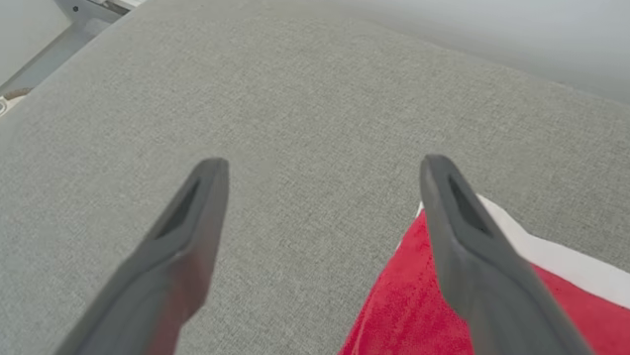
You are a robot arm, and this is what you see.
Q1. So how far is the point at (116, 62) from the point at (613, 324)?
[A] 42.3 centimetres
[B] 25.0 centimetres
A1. A

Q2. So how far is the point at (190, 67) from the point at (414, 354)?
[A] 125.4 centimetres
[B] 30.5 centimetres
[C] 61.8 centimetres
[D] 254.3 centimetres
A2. B

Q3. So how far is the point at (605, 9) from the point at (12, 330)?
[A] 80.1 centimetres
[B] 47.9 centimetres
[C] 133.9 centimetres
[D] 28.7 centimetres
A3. B

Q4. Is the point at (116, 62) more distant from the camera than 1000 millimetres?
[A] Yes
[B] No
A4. B

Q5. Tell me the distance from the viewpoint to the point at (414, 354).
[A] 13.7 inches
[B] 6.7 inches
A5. B

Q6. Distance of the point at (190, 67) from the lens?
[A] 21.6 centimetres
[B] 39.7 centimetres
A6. B

